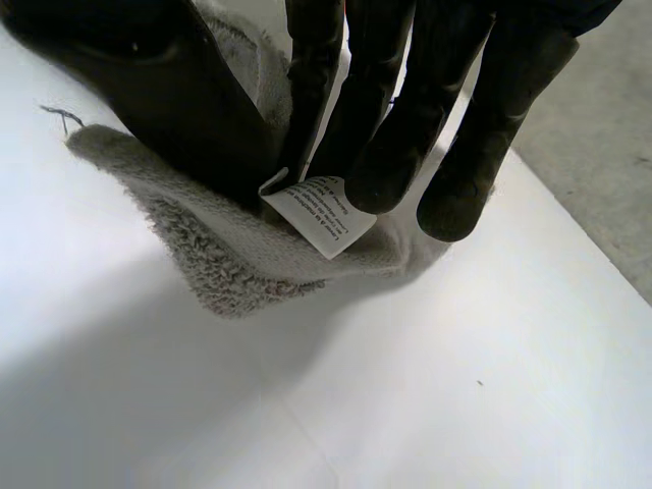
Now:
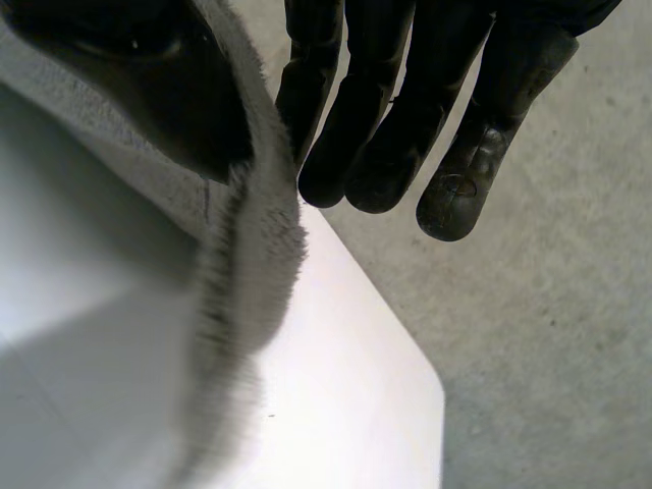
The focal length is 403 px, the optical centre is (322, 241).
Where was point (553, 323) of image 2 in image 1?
out of view
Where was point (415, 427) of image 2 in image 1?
[651, 398]
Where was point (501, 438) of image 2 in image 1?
out of view
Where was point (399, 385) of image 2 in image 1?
[623, 344]
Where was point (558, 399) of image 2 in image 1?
out of view
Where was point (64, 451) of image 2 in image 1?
[276, 420]
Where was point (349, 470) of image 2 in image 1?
[578, 450]
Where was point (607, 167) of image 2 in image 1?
out of view
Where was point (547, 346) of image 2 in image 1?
out of view
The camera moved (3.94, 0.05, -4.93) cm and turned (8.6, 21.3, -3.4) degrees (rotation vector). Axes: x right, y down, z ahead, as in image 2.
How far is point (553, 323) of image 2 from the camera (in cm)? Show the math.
Same point in image 1: out of view, so can't triangulate
Depth by eye ≈ 64.0 cm
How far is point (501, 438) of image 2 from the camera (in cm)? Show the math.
Same point in image 1: out of view, so can't triangulate
Depth by eye ≈ 70.4 cm
